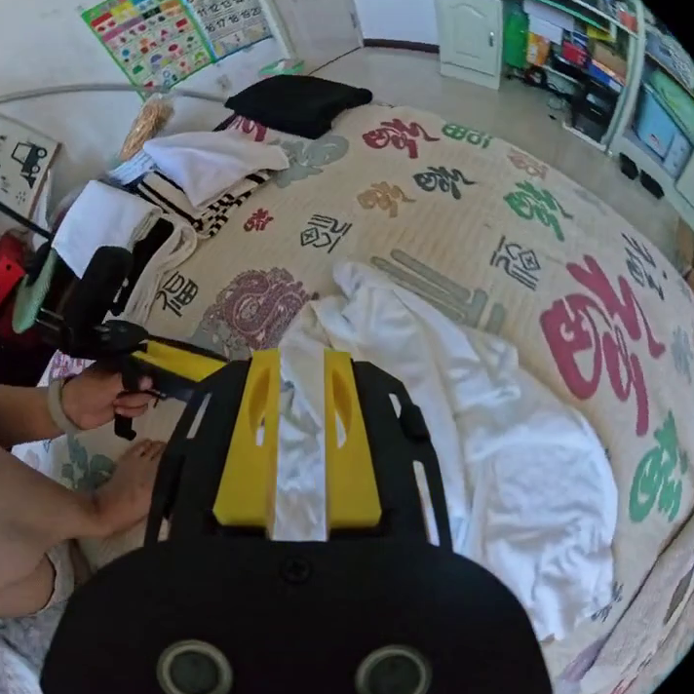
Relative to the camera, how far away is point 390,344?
273 millimetres

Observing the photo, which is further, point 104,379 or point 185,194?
point 185,194

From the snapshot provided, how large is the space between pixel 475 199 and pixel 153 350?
1.406 feet

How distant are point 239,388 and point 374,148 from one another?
46.1 centimetres

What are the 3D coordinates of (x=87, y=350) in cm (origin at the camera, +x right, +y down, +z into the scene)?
(-22.1, 0.0, 16.5)

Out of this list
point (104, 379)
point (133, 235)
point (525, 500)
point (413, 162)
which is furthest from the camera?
point (413, 162)

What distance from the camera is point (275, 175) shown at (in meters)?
0.40

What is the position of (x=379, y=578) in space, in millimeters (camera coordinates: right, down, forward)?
(8, 45, 42)

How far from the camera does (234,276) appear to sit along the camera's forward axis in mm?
338

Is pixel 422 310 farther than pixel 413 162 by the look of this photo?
No

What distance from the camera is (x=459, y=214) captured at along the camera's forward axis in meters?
0.33

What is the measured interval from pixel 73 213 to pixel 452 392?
27.11 inches

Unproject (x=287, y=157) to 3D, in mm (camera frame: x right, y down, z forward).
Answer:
(-93, -336, 410)

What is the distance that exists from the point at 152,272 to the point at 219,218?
13.7cm

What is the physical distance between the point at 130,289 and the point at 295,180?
12.09 inches

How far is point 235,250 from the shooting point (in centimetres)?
35.5

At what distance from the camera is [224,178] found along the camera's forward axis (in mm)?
351

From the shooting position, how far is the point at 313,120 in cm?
39.3

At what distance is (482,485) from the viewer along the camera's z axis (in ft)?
0.75

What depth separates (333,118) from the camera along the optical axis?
42.7 centimetres

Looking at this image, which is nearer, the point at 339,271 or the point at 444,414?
the point at 444,414

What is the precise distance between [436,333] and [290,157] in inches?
15.37

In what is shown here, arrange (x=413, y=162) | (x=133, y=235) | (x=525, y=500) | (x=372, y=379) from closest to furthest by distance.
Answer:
(x=372, y=379) → (x=525, y=500) → (x=133, y=235) → (x=413, y=162)
